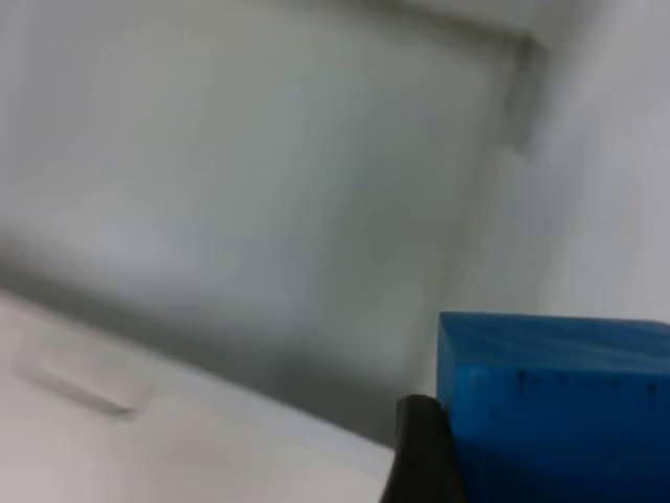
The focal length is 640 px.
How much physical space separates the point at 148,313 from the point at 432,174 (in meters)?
0.168

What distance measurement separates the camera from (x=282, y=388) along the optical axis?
1.059 feet

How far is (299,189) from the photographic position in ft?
1.132

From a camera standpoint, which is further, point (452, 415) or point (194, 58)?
point (194, 58)

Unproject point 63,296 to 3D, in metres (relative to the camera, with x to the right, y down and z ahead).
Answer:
(-0.143, 0.014, 0.341)

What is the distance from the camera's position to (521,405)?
0.330 ft

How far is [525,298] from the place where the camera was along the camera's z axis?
326 millimetres

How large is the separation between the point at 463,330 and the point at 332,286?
0.205 meters

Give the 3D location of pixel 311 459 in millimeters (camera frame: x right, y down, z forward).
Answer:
(-11, 93, 314)

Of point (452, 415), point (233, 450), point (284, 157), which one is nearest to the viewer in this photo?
point (452, 415)

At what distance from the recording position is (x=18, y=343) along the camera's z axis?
1.105ft

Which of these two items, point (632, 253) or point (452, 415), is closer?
point (452, 415)

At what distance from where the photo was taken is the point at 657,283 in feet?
1.063

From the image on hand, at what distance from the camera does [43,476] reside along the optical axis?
1.054ft

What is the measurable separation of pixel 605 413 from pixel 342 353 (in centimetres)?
22.9

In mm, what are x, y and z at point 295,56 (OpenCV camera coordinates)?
(-21, -117, 350)

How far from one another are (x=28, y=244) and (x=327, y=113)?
17.7 centimetres

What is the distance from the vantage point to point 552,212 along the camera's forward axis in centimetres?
33.5

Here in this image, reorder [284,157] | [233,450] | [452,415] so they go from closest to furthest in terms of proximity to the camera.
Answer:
1. [452,415]
2. [233,450]
3. [284,157]

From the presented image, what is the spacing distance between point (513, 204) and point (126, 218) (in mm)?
208

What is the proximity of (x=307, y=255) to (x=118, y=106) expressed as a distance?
0.456 feet

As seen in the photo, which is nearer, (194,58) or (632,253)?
(632,253)

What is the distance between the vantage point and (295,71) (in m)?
0.353
